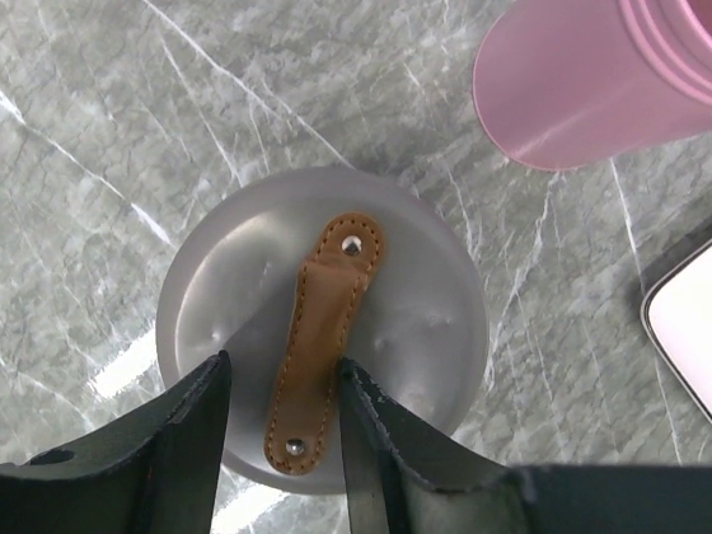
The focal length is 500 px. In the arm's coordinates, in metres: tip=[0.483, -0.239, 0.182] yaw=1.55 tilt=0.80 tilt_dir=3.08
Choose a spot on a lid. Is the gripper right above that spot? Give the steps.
Lid: at (218, 293)
Going straight down, the gripper lands at: (283, 367)
Error right in the image: about -0.019 m
Error up in the image: about 0.023 m
Image right, in the arm's axes = (cos(yaw), sin(yaw)) = (cos(1.55), sin(1.55)) = (0.021, 1.000)
Image up, in the arm's axes = (-sin(yaw), cos(yaw)) = (-1.000, 0.021)
Move = error right * image right + error up * image up = -0.019 * (0.021, 1.000) + 0.023 * (-1.000, 0.021) = (-0.023, -0.019) m
New position = tip + move = (0.483, -0.239) + (-0.023, -0.019) = (0.460, -0.258) m
Length of the move = sqrt((-0.023)^2 + (-0.019)^2) = 0.030 m
Lined up (within 0.02 m)? 0.030 >= 0.02, so no
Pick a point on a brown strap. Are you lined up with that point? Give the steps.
Brown strap: at (324, 319)
Going straight down, the gripper lands at: (283, 367)
Error right in the image: about 0.012 m
Error up in the image: about 0.015 m
Image right, in the arm's axes = (cos(yaw), sin(yaw)) = (cos(1.55), sin(1.55)) = (0.021, 1.000)
Image up, in the arm's axes = (-sin(yaw), cos(yaw)) = (-1.000, 0.021)
Move = error right * image right + error up * image up = 0.012 * (0.021, 1.000) + 0.015 * (-1.000, 0.021) = (-0.015, 0.012) m
New position = tip + move = (0.483, -0.239) + (-0.015, 0.012) = (0.468, -0.227) m
Length of the move = sqrt((-0.015)^2 + 0.012^2) = 0.019 m
Lined up (within 0.02 m)? 0.019 < 0.02, so yes
